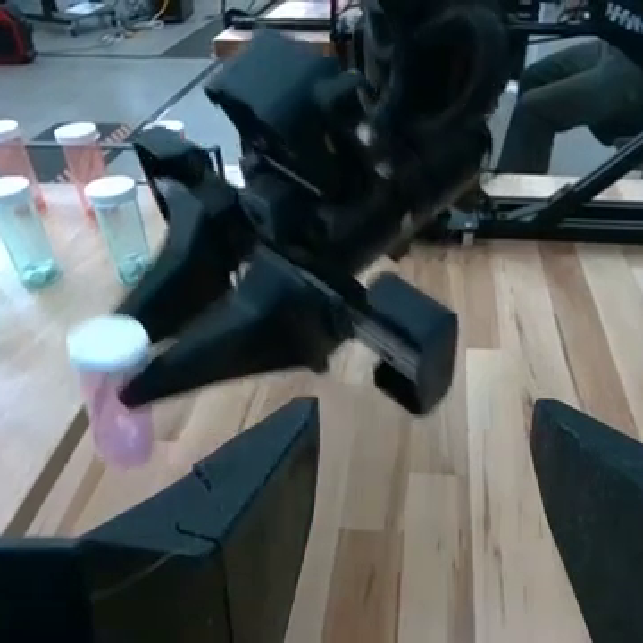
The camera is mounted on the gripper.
<question>How far back from the lens is the white cap at 108,342? A rough figure will do.</question>
<answer>The camera is separated from the white cap at 108,342 by 21 centimetres.</answer>
<question>sideways move needed to align with the white cap at 108,342? A rough figure will do.</question>
<answer>I need to move sideways to line up with the white cap at 108,342, and the move is 11 centimetres to the left.</answer>
